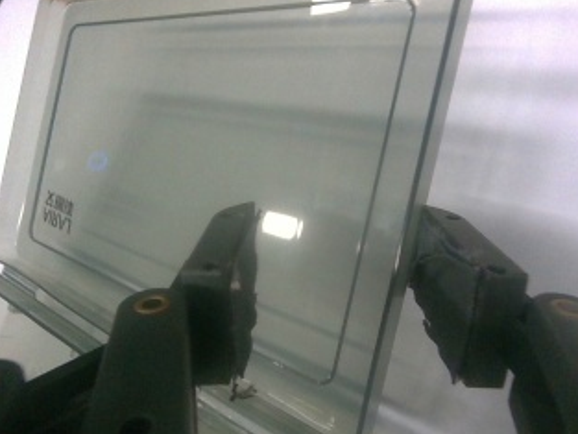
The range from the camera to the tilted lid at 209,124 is 16.6 centimetres.
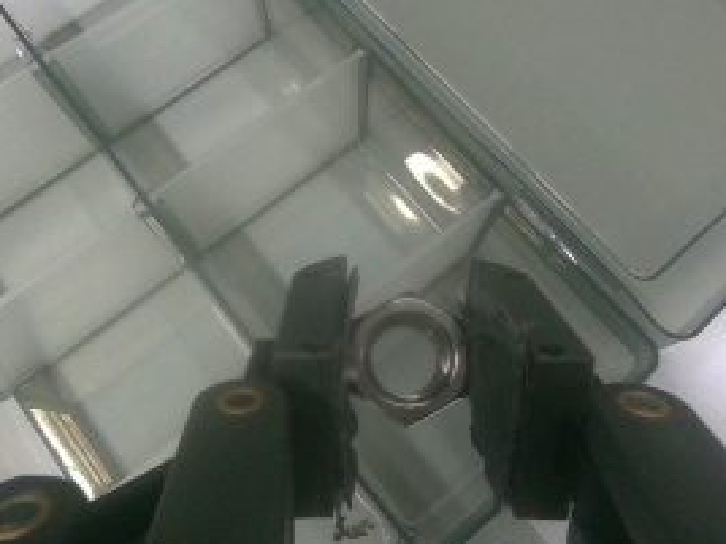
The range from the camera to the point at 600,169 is 17.7 centimetres.
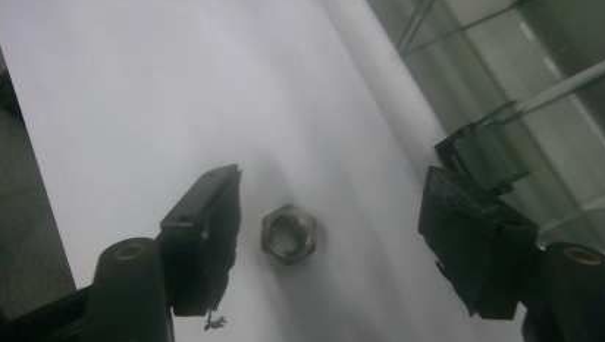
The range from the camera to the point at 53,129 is 14.1 centimetres.
